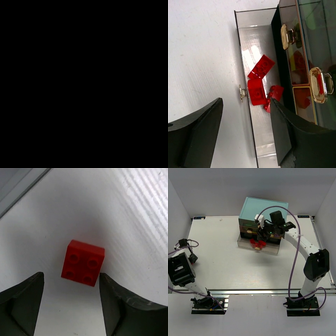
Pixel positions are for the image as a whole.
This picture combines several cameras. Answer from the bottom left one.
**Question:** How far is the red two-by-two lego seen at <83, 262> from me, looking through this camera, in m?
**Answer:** 0.127 meters

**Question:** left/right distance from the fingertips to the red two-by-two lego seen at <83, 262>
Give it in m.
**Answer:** right by 0.011 meters

